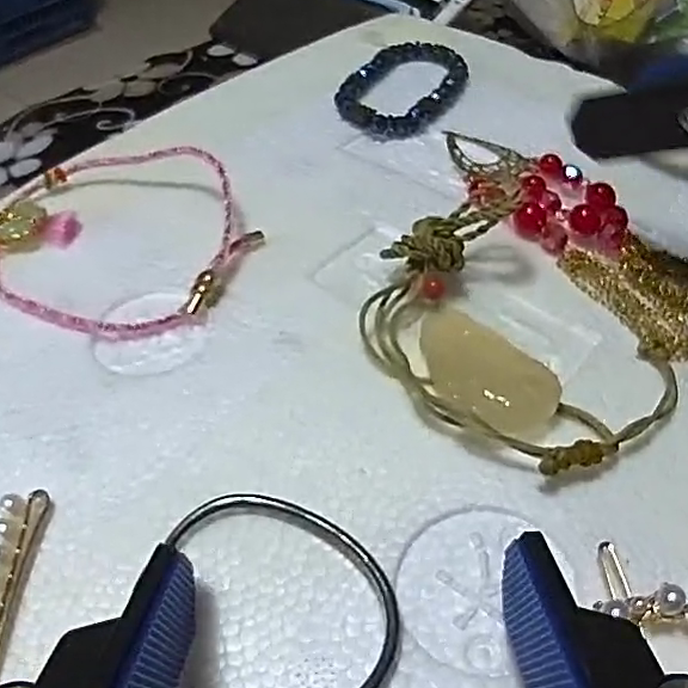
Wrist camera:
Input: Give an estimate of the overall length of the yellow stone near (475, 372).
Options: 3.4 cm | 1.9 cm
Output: 3.4 cm
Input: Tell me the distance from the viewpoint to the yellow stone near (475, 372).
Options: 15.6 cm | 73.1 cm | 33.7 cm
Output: 15.6 cm
